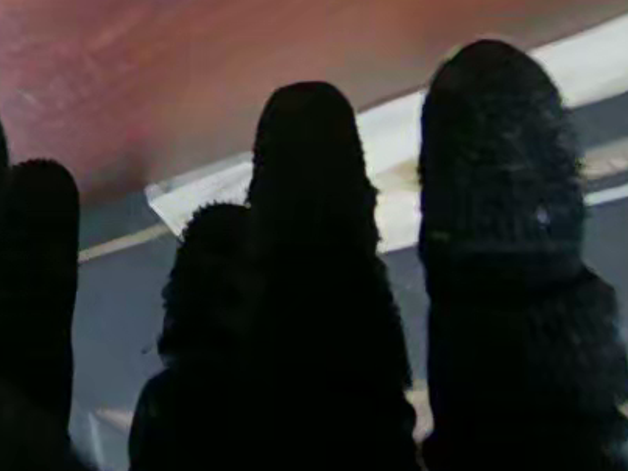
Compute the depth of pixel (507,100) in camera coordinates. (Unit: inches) 4.1in.
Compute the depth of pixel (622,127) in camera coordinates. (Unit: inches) 19.1in.
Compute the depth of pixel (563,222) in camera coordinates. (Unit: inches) 4.2in.
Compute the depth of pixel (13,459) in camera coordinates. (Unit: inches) 2.2in.
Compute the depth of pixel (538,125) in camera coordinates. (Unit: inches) 4.1in.
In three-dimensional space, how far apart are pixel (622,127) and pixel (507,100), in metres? 0.408m.
